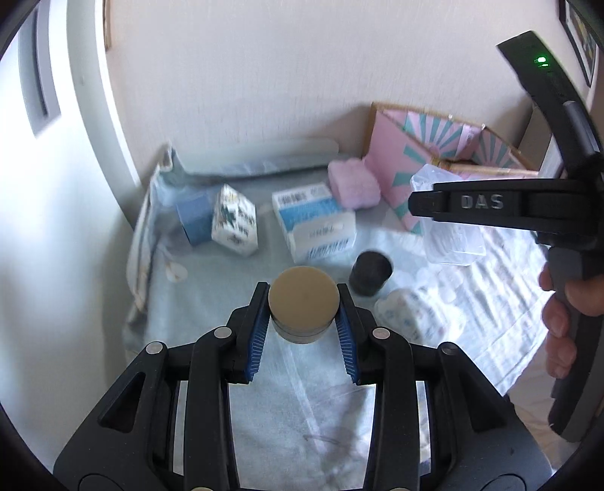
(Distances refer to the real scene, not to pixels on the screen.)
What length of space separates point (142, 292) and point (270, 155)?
28.5 centimetres

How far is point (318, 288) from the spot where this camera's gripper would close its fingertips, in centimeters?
2.6

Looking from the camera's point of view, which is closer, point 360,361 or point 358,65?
point 360,361

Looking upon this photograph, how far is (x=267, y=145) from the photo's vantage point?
0.356 m

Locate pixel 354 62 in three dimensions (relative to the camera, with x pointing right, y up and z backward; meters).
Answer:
(0.080, 0.268, -0.275)

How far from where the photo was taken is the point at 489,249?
0.862ft

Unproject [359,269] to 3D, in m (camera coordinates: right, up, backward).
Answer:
(0.053, -0.029, -0.211)

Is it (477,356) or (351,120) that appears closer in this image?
(477,356)

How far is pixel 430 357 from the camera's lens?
68mm

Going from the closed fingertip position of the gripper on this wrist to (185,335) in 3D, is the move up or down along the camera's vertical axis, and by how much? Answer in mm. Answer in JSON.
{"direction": "down", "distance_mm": 59}

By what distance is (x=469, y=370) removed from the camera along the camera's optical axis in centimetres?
5.4

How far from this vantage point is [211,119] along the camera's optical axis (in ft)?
0.958

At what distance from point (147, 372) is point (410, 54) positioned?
0.444 m

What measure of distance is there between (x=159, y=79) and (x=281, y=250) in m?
0.286

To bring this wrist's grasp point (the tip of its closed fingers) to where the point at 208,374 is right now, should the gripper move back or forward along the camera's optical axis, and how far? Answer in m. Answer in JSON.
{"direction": "back", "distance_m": 0.072}

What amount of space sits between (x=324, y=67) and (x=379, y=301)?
12.72 inches

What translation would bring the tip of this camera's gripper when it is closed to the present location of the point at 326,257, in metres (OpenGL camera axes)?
(0.027, 0.014, -0.119)

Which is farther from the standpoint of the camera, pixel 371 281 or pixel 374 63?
pixel 374 63

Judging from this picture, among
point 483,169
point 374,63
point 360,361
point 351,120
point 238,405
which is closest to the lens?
point 360,361

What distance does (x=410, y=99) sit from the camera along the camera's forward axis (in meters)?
0.310

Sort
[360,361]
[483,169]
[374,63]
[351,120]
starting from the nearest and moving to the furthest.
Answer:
1. [360,361]
2. [483,169]
3. [374,63]
4. [351,120]

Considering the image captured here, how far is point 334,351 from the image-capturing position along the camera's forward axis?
197mm

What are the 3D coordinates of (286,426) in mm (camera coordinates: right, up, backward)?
(-13, -159, -149)

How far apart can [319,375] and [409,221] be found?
211 millimetres

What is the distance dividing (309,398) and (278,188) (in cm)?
26.3

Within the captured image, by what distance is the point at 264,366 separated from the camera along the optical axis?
7.38 inches

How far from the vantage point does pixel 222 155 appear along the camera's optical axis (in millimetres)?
340
